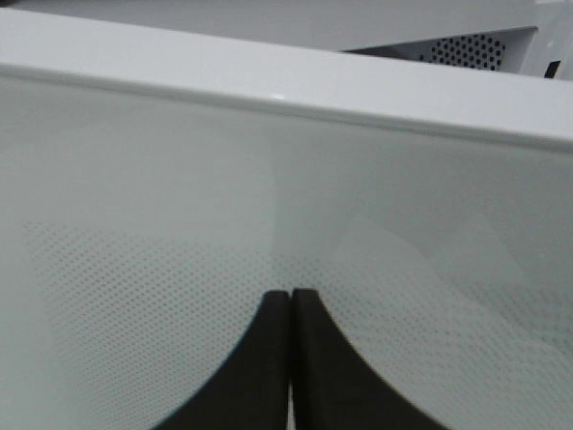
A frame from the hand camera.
- Of the two, point column 265, row 283 and point column 311, row 398, which is closest to the camera? Format: JSON
- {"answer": "point column 311, row 398"}
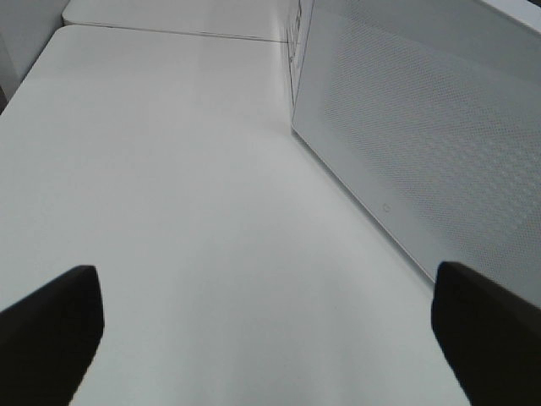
- Of the two, point column 81, row 322 and point column 461, row 138, which is closest to the camera? Format: JSON
- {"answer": "point column 81, row 322"}
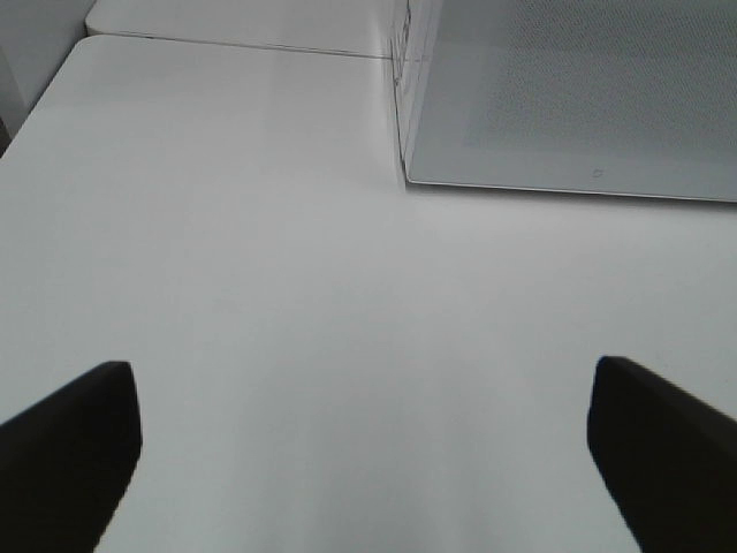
- Of the two, point column 214, row 295 and point column 683, row 151, which is closest to the camera? Format: JSON
- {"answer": "point column 214, row 295"}
